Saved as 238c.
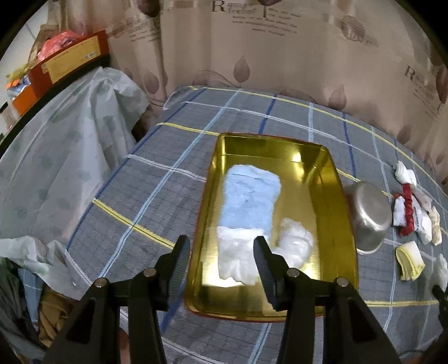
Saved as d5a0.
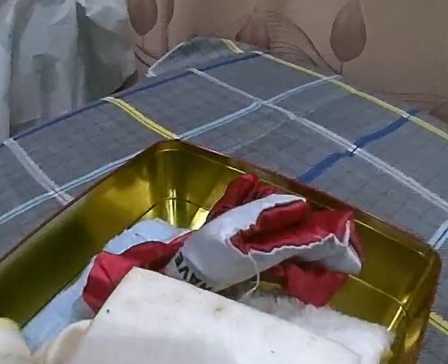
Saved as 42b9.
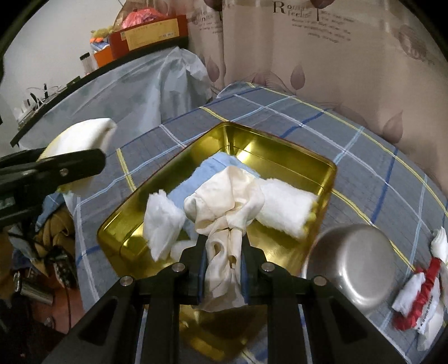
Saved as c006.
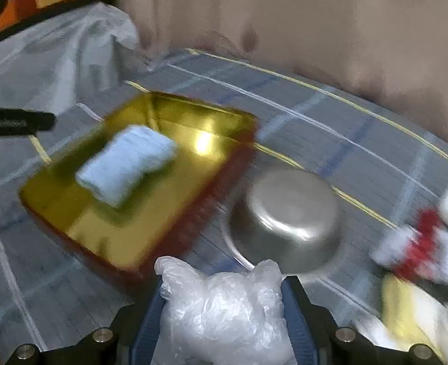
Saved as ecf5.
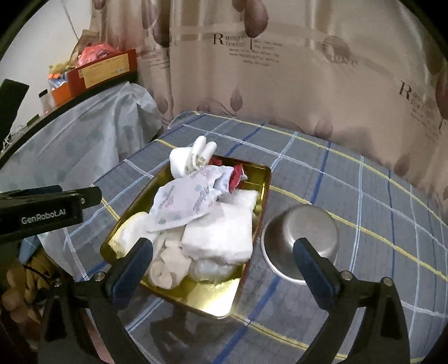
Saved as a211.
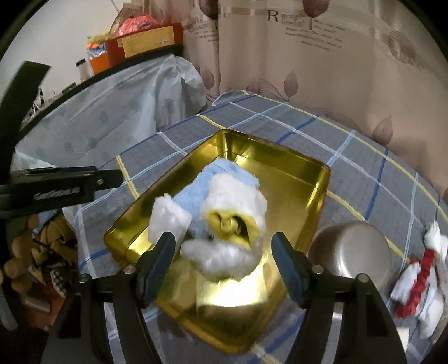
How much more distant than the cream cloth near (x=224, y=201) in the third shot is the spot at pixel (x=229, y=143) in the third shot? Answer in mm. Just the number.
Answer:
165
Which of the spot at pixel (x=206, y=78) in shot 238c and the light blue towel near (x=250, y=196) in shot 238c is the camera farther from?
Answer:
spot at pixel (x=206, y=78) in shot 238c
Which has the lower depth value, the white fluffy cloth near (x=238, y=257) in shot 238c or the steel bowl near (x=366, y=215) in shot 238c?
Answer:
white fluffy cloth
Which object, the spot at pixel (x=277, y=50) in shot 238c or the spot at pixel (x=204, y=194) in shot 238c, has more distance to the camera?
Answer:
spot at pixel (x=277, y=50) in shot 238c
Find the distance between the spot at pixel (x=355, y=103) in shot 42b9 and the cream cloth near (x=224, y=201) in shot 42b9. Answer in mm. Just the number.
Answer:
418
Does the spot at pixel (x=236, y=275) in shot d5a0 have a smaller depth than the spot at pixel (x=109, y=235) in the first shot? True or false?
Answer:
true
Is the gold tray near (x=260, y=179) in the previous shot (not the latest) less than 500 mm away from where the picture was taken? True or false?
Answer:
true
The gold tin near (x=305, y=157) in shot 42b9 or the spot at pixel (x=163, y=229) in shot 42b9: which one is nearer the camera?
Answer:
spot at pixel (x=163, y=229) in shot 42b9
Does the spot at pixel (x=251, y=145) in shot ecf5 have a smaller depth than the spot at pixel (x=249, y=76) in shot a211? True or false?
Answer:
true
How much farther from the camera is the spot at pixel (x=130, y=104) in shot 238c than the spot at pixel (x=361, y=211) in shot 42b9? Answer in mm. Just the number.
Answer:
431
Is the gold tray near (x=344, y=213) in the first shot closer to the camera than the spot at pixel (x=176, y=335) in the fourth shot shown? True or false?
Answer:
false
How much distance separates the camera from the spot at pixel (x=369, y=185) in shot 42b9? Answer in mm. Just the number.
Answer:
204
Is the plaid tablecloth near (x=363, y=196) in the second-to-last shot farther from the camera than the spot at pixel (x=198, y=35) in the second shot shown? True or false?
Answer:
false
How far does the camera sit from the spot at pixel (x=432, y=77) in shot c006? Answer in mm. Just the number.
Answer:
336
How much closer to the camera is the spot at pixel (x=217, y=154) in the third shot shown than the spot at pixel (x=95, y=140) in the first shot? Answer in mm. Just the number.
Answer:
279
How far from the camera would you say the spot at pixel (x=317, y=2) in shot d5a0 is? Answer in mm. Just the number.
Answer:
475
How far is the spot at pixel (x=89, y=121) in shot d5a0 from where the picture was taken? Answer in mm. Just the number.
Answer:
370
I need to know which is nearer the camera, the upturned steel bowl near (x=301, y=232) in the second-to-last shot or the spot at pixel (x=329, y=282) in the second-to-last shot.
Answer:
spot at pixel (x=329, y=282) in the second-to-last shot
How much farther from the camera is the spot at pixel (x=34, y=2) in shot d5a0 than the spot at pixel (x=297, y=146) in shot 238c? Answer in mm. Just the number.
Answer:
423
